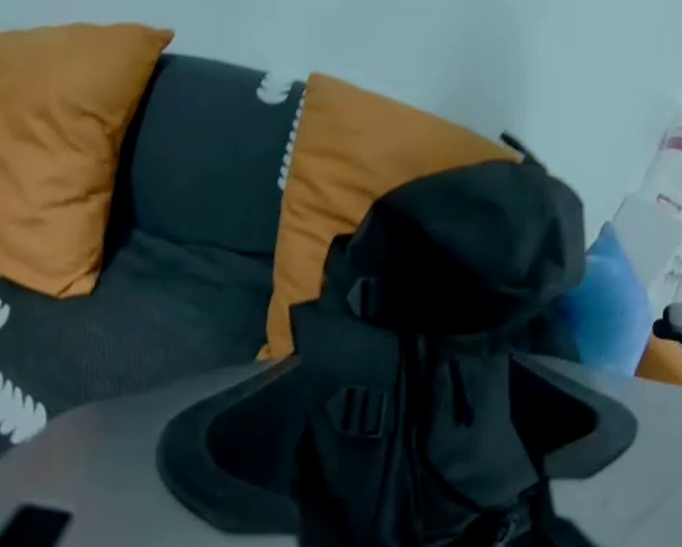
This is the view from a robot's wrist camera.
Input: Kindly provide the distance between the orange cushion at (356, 182) and point (388, 163). No need to be exact. Reply in plain English.
Output: The segment joining the orange cushion at (356, 182) and point (388, 163) has a length of 4 centimetres.
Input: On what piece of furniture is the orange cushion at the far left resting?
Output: It is resting on a dark sofa.
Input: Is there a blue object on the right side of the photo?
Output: Yes, there is.
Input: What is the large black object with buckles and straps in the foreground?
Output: A backpack
